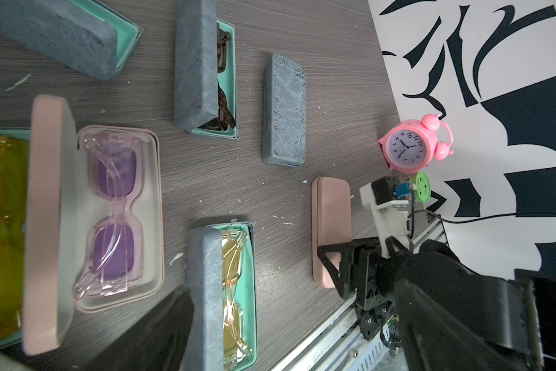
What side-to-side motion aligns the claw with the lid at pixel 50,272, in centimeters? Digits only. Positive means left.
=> 15.4
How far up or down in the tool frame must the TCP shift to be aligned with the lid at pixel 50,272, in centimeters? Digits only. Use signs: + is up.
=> -2.6
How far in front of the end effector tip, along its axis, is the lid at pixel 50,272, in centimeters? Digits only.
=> 3.5
